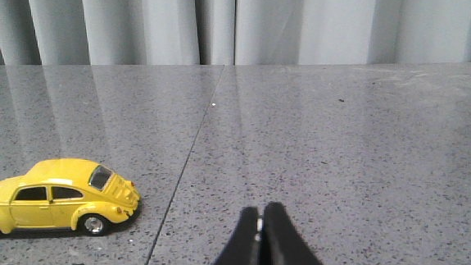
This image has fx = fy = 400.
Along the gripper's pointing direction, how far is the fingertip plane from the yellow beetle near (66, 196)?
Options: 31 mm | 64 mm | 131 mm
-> 131 mm
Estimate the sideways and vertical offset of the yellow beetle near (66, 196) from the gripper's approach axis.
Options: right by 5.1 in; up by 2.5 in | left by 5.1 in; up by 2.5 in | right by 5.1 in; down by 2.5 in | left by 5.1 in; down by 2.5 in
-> left by 5.1 in; down by 2.5 in
